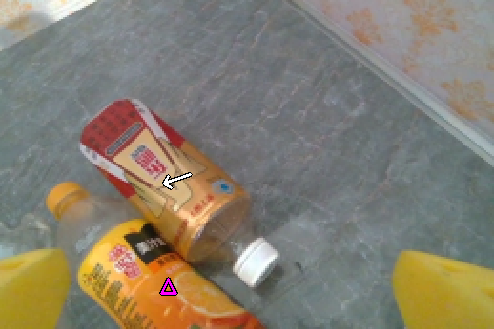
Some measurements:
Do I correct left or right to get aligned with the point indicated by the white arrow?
left
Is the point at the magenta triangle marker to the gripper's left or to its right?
left
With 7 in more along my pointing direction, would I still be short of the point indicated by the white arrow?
nope
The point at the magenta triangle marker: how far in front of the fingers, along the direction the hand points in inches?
about 2.8 in
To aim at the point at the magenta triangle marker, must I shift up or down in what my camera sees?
down
